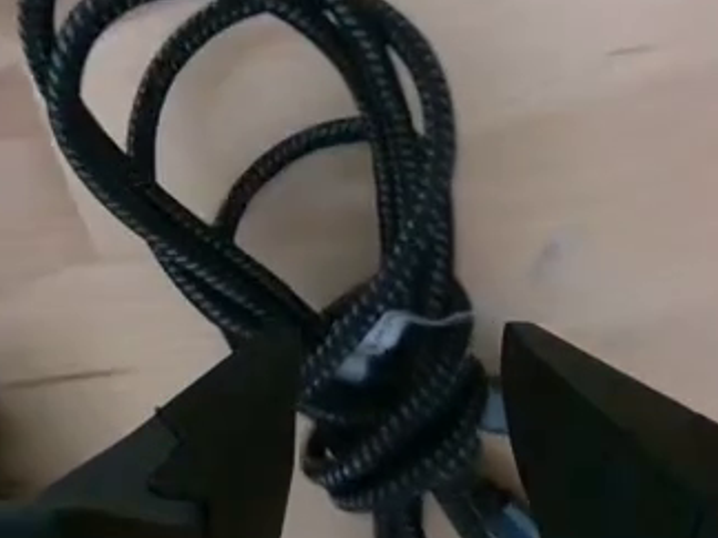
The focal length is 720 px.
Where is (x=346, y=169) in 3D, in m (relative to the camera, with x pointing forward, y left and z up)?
(0.158, 0.003, 0.022)

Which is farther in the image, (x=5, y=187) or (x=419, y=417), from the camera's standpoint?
(x=5, y=187)

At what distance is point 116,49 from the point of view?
0.504 feet

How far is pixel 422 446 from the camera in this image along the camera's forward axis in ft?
0.462

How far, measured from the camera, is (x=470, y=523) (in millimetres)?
159

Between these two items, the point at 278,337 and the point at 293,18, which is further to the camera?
the point at 293,18

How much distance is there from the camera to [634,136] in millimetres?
153

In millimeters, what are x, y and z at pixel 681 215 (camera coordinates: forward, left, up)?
(157, -69, 12)

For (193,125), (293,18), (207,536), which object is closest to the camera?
(207,536)

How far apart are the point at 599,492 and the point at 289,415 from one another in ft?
0.125

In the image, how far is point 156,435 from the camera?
70 millimetres

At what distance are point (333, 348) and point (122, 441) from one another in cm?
6.3

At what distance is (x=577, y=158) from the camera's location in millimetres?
154

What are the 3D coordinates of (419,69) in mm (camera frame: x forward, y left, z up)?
(124, -10, 35)

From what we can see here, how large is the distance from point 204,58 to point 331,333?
6.8 cm

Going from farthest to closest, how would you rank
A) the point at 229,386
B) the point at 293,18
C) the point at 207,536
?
the point at 293,18
the point at 229,386
the point at 207,536

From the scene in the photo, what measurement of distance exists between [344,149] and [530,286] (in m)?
0.051

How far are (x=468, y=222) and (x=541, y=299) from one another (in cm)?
2.4

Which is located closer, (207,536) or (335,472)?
(207,536)

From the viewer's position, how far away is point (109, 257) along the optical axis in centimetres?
16.6

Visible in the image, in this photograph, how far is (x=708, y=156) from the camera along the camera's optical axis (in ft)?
0.502

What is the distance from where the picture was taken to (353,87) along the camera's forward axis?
128 mm

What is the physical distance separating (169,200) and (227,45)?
4.3cm
